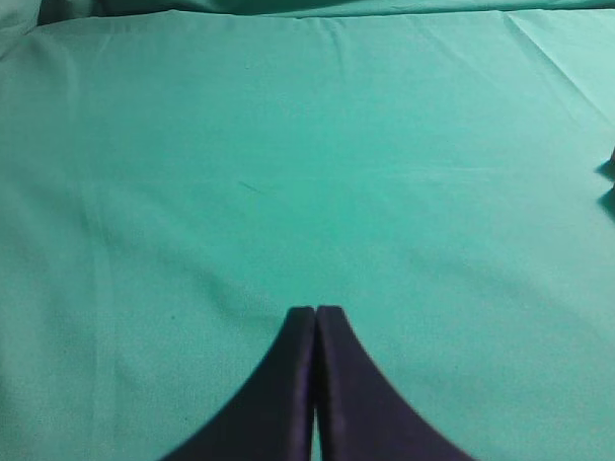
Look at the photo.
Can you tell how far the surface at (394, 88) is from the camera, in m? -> 0.478 m from the camera.
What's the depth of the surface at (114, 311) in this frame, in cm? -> Its depth is about 29.9 cm.
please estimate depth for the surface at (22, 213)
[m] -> I'd say 0.366 m.
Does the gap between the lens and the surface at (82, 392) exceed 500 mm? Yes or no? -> no
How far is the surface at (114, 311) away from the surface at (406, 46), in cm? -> Estimated: 41.6 cm.
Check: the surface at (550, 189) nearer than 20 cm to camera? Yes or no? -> no
